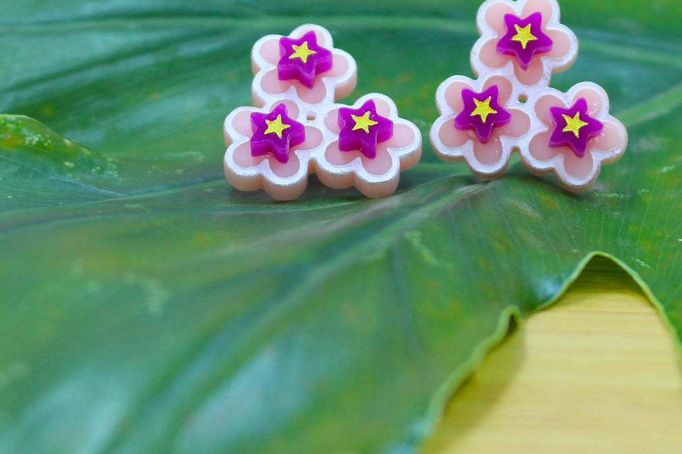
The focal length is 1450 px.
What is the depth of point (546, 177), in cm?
19.1
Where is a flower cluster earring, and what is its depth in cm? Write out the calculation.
Pixel: (315, 123)
Endpoints: (252, 96), (412, 165)
Size in pixels = sqrt((412 - 252)^2 + (165 - 96)^2) = 174 px
Actual size ≈ 2.2 cm
Depth = focal length * actual size / size in pixels = 1450 * 2.2 / 174 = 18.3 cm
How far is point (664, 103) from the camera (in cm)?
20.3
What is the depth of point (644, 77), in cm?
20.7
